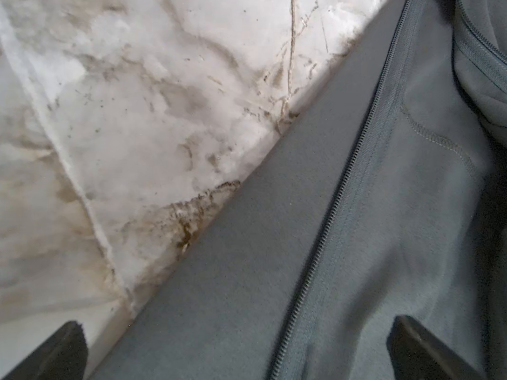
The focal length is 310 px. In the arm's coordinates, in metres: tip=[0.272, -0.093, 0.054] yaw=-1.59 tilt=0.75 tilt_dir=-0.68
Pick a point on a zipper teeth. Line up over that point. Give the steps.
Zipper teeth: pixel (389, 56)
Spot straight below the gripper: (179, 300)
Offset right in the image ≈ 0.140 m
Offset up in the image ≈ 0.127 m
Image right, in the arm's axes = (cos(yaw), sin(yaw)) = (cos(-1.59), sin(-1.59)) = (-0.019, -1.000)
Image up, in the arm's axes = (-sin(yaw), cos(yaw)) = (1.000, -0.019)
Move = offset right · image right + offset up · image up = 0.140 · (-0.019, -1.000) + 0.127 · (1.000, -0.019) = (0.124, -0.142) m
Goal = tip + move = (0.272, -0.093) + (0.124, -0.142) = (0.396, -0.235) m
Distance to move = √(0.124² + (-0.142)²) = 0.189 m
Lined up before the move (within 0.02 m)? 0.189 ≥ 0.02, so no
